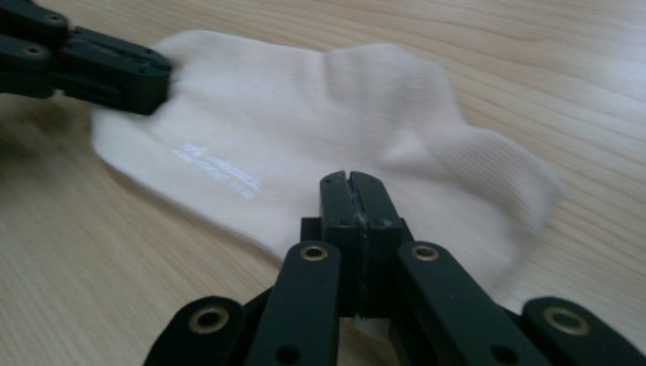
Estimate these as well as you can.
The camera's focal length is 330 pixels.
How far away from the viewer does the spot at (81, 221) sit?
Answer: 13.8 centimeters
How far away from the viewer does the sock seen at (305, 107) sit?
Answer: 13.6 centimeters
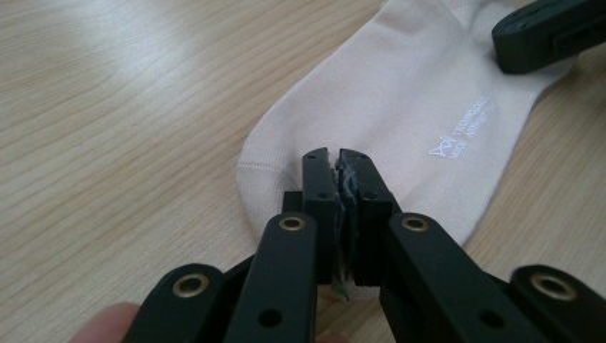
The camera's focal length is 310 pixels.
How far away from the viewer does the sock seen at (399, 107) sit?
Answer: 13.7 centimeters
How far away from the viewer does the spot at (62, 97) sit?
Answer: 13.7 centimeters
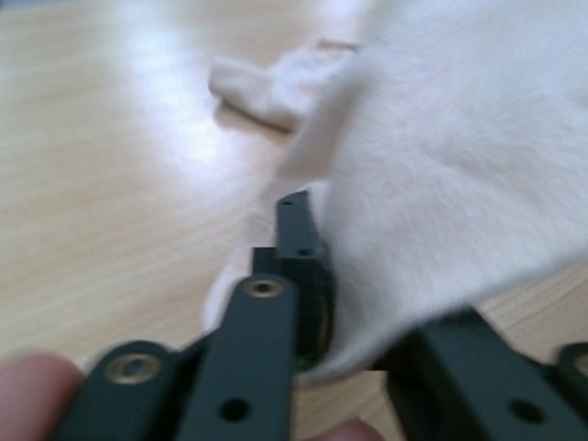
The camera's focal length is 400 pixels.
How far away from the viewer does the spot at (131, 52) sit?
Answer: 30.6 centimeters
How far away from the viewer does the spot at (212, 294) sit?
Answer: 15.6 centimeters
